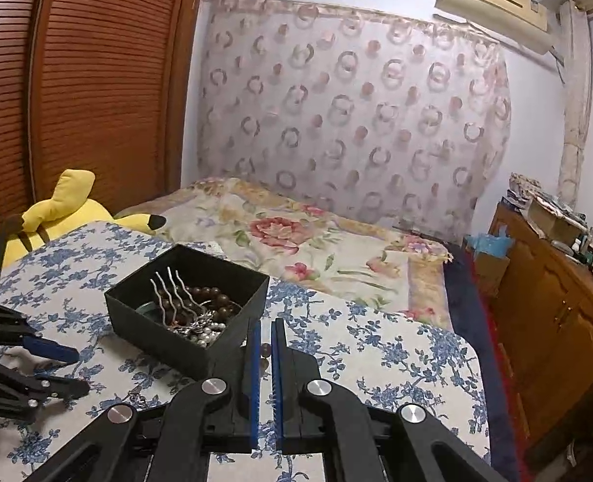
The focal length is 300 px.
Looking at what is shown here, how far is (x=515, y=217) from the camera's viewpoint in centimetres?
158.5

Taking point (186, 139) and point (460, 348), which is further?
point (186, 139)

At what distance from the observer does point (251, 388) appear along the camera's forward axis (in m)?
0.076

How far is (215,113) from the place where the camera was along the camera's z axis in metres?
2.152

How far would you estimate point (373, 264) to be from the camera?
45.03 inches

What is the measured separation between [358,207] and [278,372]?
2160 mm

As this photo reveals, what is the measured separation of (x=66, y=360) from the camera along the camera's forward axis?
0.693 ft

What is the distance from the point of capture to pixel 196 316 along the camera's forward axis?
0.967 ft

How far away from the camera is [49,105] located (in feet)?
2.091

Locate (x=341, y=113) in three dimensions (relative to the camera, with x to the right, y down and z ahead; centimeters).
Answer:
(32.5, -88.4, 195.7)

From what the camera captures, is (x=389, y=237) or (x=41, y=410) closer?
(x=41, y=410)

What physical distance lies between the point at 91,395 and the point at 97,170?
104.8 centimetres

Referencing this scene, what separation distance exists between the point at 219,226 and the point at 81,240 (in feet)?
2.484

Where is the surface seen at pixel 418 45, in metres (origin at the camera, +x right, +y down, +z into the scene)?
(0.867, -1.332, 1.620)

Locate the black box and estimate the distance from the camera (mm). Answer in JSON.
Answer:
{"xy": [189, 310], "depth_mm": 299}

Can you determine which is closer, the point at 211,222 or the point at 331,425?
the point at 331,425

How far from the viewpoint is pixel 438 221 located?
2.026 metres

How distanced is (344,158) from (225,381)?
2.122 metres
